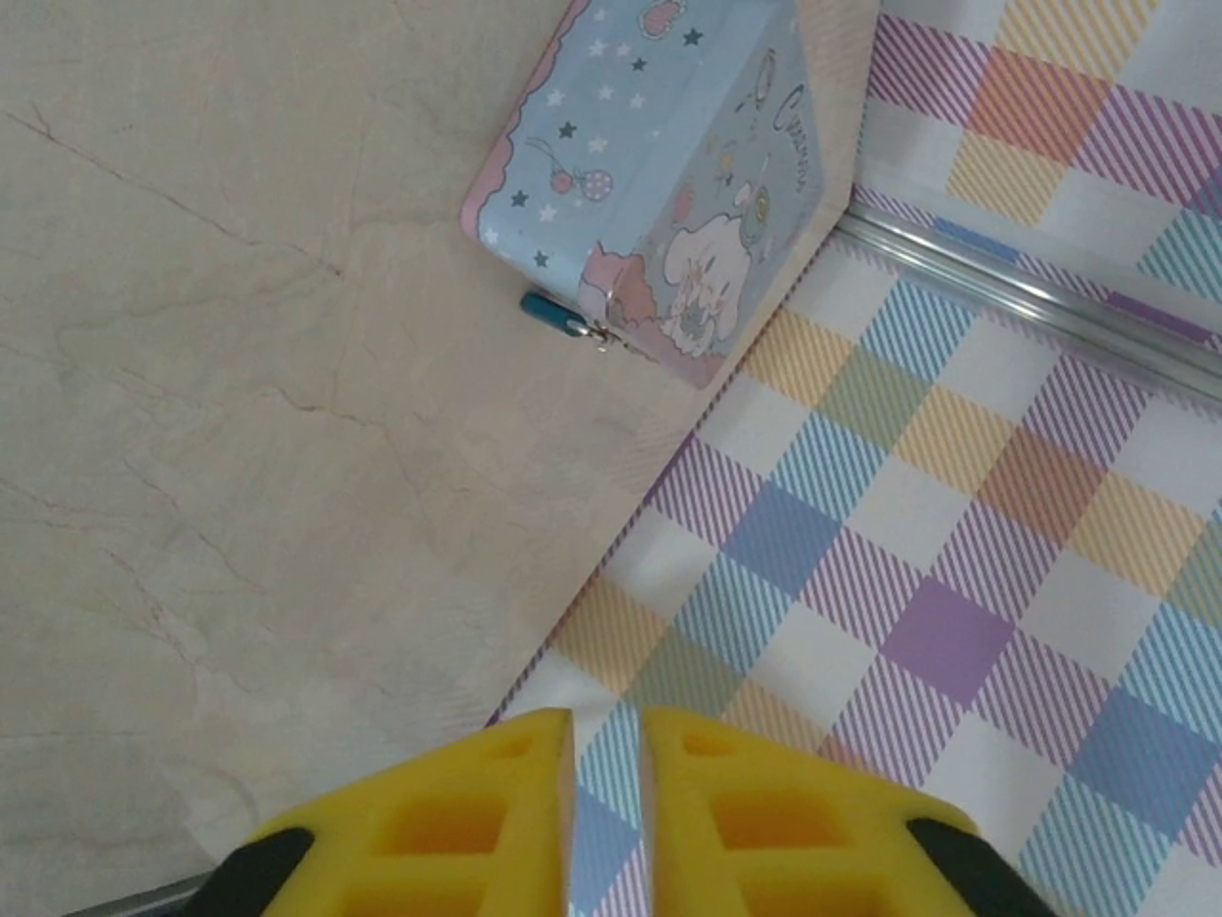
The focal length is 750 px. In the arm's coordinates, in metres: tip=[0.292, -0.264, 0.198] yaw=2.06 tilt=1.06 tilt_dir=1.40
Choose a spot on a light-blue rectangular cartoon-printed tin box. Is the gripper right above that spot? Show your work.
Light-blue rectangular cartoon-printed tin box: pixel (669, 170)
Spot straight below the gripper: left of the image
Offset right in the image ≈ 0.179 m
Offset up in the image ≈ -0.069 m
Image right, in the arm's axes = (cos(yaw), sin(yaw)) = (cos(2.06), sin(2.06)) = (-0.470, 0.883)
Image up, in the arm's axes = (-sin(yaw), cos(yaw)) = (-0.883, -0.470)
Move = offset right · image right + offset up · image up = 0.179 · (-0.470, 0.883) + (-0.069) · (-0.883, -0.470) = (-0.023, 0.190) m
New position = tip + move = (0.292, -0.264) + (-0.023, 0.190) = (0.269, -0.074) m
Distance to move = √((-0.023)² + 0.190²) = 0.191 m
Lined up (within 0.02 m)? 0.191 ≥ 0.02, so no
